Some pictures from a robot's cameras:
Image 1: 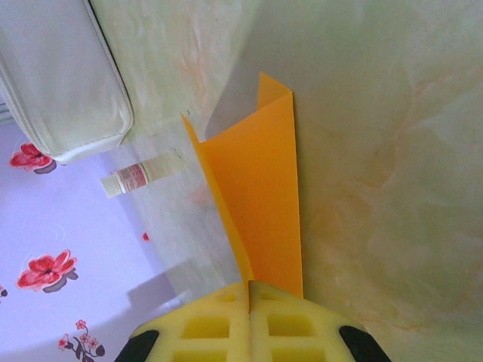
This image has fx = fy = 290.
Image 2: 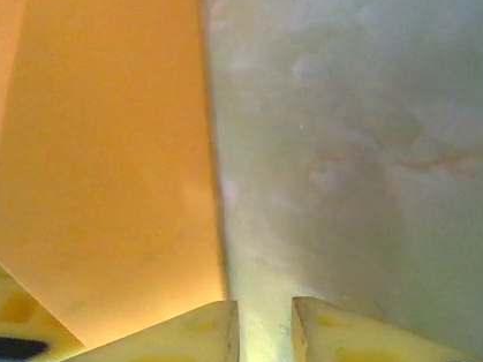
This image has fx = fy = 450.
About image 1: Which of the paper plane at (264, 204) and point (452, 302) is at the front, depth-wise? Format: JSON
{"estimate": "point (452, 302)"}

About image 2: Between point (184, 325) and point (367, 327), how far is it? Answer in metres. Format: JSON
{"estimate_m": 0.031}

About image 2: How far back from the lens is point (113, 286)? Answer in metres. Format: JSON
{"estimate_m": 0.116}

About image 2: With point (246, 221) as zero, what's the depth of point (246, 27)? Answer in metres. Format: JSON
{"estimate_m": -0.025}

